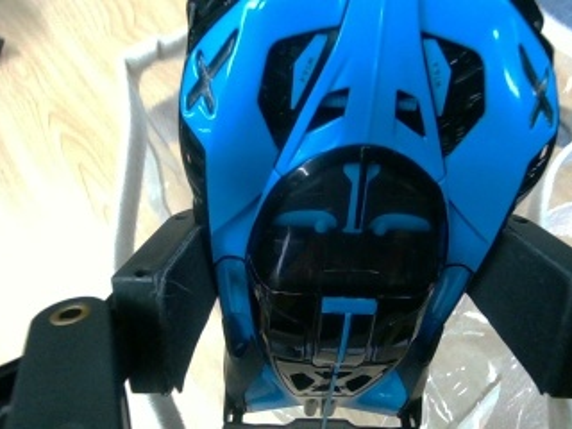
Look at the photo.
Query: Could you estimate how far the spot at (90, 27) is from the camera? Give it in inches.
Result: ~16.4 in
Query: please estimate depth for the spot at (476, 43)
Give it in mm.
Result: ~58 mm
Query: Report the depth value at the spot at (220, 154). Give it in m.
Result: ~0.068 m
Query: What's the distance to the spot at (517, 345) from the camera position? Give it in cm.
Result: ~7.8 cm
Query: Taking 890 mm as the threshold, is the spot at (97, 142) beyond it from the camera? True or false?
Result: false
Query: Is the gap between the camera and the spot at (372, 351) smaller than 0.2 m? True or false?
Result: true
